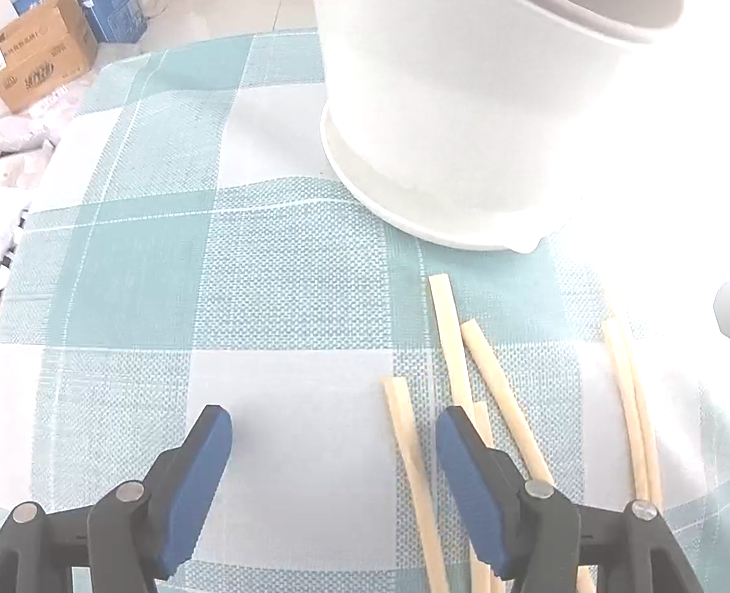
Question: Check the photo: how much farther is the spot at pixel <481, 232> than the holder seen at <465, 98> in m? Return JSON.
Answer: {"answer_m": 0.048}

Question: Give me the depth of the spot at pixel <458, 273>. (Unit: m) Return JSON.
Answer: {"answer_m": 0.139}

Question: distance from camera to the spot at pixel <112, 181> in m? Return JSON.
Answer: {"answer_m": 0.151}

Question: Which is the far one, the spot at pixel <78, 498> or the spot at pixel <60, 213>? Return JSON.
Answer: {"answer": "spot at pixel <60, 213>"}

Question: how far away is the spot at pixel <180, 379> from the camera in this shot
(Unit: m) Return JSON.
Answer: {"answer_m": 0.119}

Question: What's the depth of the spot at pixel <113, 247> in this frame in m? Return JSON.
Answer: {"answer_m": 0.137}

